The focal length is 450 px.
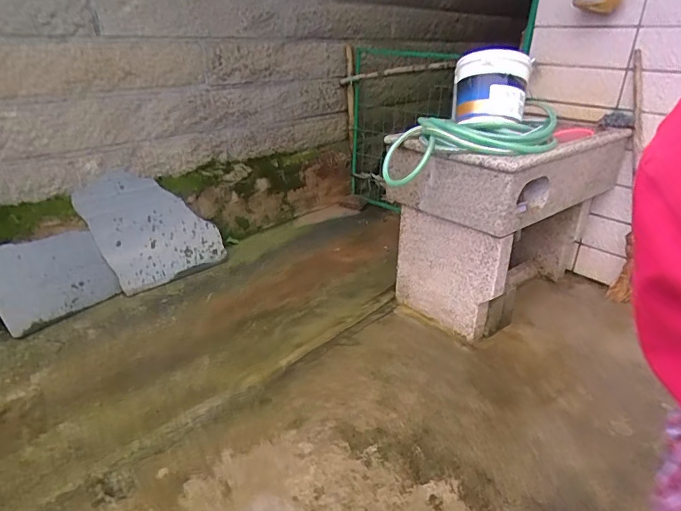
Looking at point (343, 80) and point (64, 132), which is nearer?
point (64, 132)

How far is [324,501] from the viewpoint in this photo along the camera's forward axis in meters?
1.083

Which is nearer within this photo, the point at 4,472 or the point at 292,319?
the point at 4,472

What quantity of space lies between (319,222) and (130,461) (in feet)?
5.372

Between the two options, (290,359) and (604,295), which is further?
(604,295)

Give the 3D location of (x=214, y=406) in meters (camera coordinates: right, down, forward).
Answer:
(-0.378, 0.452, 1.346)

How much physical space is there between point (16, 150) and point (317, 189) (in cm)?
139.7

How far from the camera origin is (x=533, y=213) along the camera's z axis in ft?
4.751

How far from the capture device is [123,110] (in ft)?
5.973

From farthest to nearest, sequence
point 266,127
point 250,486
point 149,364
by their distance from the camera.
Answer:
point 266,127 → point 149,364 → point 250,486

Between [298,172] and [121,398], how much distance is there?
1.428 m

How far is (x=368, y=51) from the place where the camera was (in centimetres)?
241.0

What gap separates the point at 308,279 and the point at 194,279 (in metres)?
0.518

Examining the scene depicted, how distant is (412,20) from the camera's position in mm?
2505

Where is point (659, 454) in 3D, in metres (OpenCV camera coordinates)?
(0.823, 0.514, 1.164)

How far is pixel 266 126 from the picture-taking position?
228.6 cm

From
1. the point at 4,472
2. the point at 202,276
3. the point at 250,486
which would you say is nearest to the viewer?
the point at 250,486

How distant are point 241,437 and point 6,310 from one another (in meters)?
1.052

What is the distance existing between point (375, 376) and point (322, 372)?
0.173 m

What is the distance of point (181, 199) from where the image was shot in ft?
6.666

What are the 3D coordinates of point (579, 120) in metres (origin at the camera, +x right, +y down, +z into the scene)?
(0.900, -0.509, 1.694)

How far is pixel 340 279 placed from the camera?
6.946ft

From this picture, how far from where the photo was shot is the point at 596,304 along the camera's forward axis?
1.805 meters
